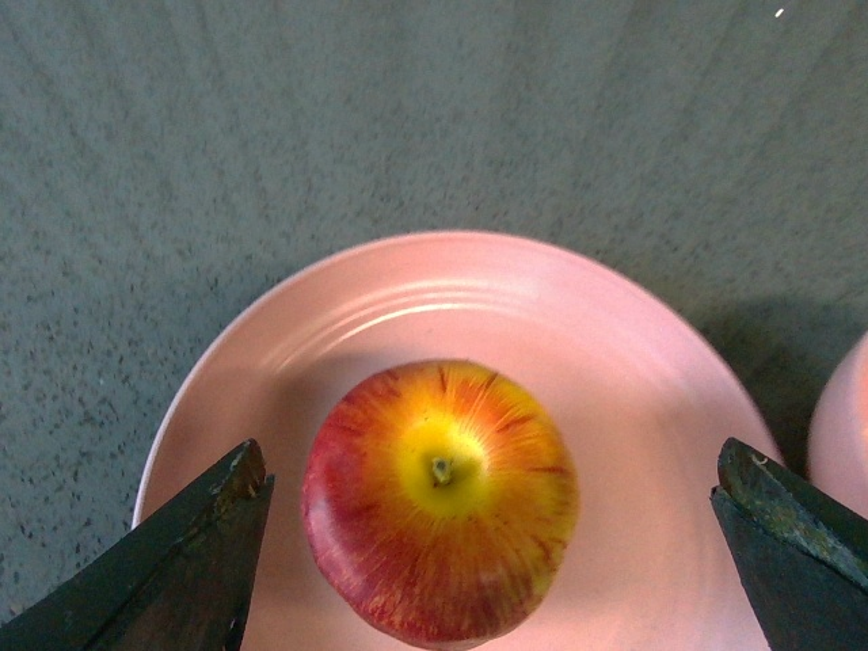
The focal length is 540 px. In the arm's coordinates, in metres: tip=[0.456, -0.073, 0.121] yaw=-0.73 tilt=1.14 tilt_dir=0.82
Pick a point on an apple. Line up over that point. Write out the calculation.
Apple: at (441, 499)
Spot straight below the gripper: (465, 489)
Error right in the picture ≈ -0.005 m
Error up in the picture ≈ -0.002 m
Picture right, in the arm's axes = (cos(yaw), sin(yaw)) = (cos(-0.73), sin(-0.73)) = (0.745, -0.667)
Picture up, in the arm's axes = (-sin(yaw), cos(yaw)) = (0.667, 0.745)
Move = error right · picture right + error up · picture up = -0.005 · (0.745, -0.667) + (-0.002) · (0.667, 0.745) = (-0.005, 0.002) m
Target = tip + move = (0.456, -0.073) + (-0.005, 0.002) = (0.451, -0.071) m
Distance to move = √((-0.005)² + 0.002²) = 0.005 m
Lined up before the move (within 0.02 m)? 0.005 < 0.02, so yes
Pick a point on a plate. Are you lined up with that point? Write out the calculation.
Plate: at (610, 408)
Spot straight below the gripper: (465, 489)
Error right in the picture ≈ 0.062 m
Error up in the picture ≈ 0.052 m
Picture right, in the arm's axes = (cos(yaw), sin(yaw)) = (cos(-0.73), sin(-0.73)) = (0.745, -0.667)
Picture up, in the arm's axes = (-sin(yaw), cos(yaw)) = (0.667, 0.745)
Move = error right · picture right + error up · picture up = 0.062 · (0.745, -0.667) + 0.052 · (0.667, 0.745) = (0.081, -0.003) m
Target = tip + move = (0.456, -0.073) + (0.081, -0.003) = (0.537, -0.076) m
Distance to move = √(0.081² + (-0.003)²) = 0.081 m
Lined up (within 0.02 m)? 0.081 ≥ 0.02, so no
